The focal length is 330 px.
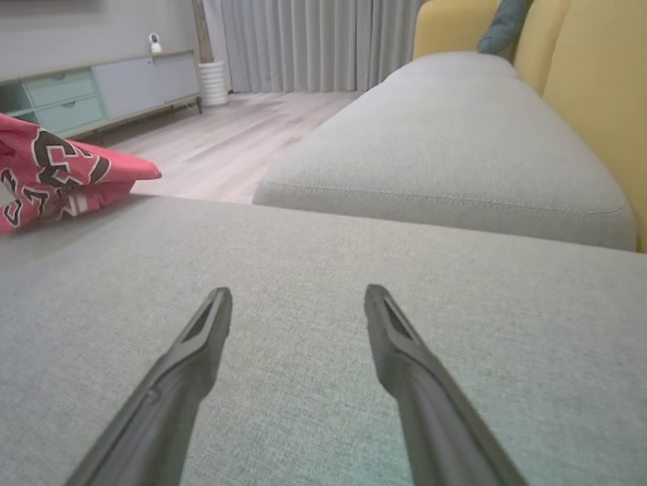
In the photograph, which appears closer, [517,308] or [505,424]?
[505,424]

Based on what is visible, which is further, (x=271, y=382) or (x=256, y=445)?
(x=271, y=382)

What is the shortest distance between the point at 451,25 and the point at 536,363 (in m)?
2.68

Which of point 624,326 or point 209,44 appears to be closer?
point 624,326

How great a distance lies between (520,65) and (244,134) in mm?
1578

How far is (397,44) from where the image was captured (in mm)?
3320

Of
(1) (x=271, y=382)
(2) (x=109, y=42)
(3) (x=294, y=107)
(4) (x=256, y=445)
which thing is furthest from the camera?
(3) (x=294, y=107)

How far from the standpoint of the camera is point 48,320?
0.21m

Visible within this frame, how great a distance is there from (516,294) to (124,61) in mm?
2737

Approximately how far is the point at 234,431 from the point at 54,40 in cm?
282.2

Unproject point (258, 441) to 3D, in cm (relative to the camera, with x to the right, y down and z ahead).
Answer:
(-2.8, 8.8, 13.8)

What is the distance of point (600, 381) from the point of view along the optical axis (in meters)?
0.16

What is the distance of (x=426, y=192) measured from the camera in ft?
1.58

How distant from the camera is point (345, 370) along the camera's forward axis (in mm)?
168

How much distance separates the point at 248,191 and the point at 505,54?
166.4 centimetres

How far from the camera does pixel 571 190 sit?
0.46 metres

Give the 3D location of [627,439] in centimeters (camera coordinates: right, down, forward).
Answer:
(12.6, 8.1, 13.6)

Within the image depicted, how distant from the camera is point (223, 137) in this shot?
7.317ft

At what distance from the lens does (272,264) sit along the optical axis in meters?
0.26

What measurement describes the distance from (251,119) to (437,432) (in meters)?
2.88

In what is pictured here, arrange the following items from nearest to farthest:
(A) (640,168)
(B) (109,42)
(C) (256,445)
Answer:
(C) (256,445) → (A) (640,168) → (B) (109,42)

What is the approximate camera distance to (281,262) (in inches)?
10.29

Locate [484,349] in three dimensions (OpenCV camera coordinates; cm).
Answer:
(8.5, 5.6, 17.9)
